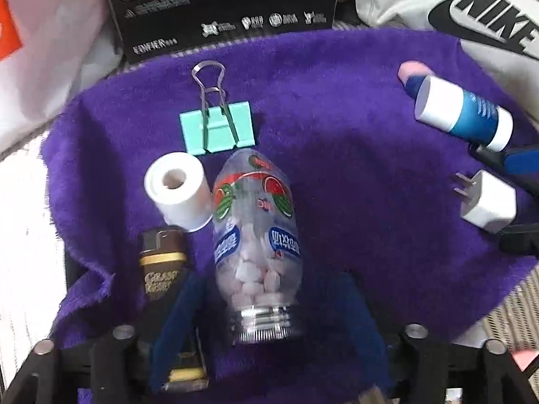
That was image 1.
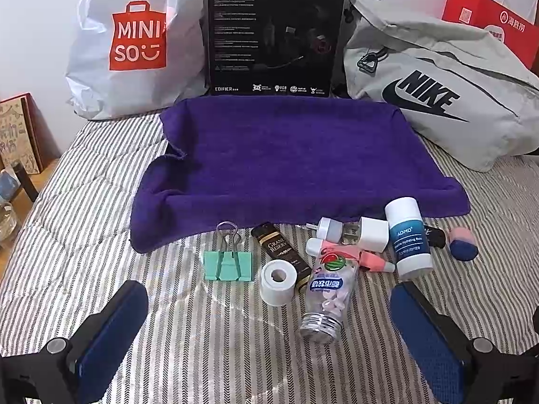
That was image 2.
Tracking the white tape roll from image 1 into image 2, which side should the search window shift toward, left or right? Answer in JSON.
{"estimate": "right"}
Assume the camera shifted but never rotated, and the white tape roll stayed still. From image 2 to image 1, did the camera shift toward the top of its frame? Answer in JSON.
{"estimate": "no"}
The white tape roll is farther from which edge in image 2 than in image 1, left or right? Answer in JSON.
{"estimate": "left"}
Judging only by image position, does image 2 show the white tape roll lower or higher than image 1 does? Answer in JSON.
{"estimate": "lower"}
